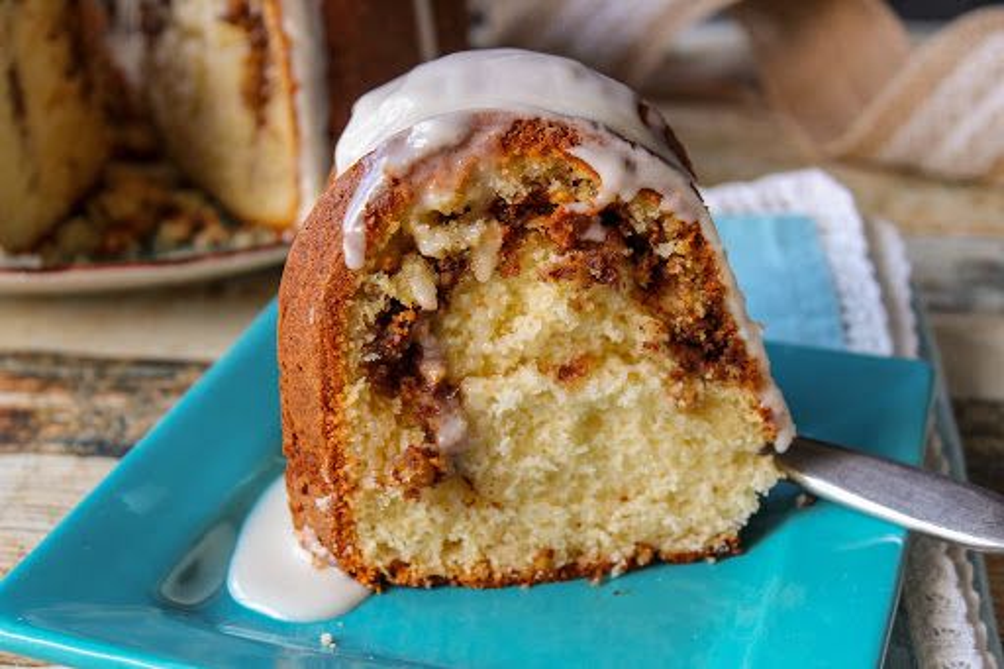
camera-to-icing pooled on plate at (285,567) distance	36.2 cm.
